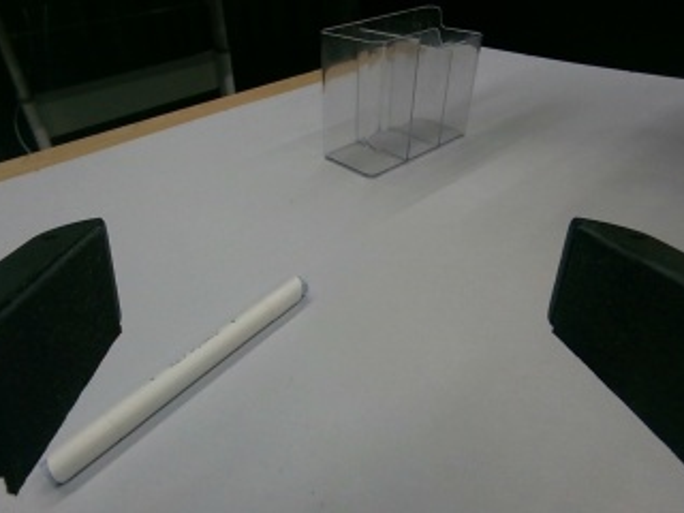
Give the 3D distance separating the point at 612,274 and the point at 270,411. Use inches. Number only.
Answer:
6.2
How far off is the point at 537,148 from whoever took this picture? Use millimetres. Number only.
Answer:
419
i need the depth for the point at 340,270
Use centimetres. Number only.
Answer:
28.3
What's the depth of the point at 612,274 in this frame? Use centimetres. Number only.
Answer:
8.5
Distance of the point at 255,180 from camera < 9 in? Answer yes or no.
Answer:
No
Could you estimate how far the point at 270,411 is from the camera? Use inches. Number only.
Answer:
8.0
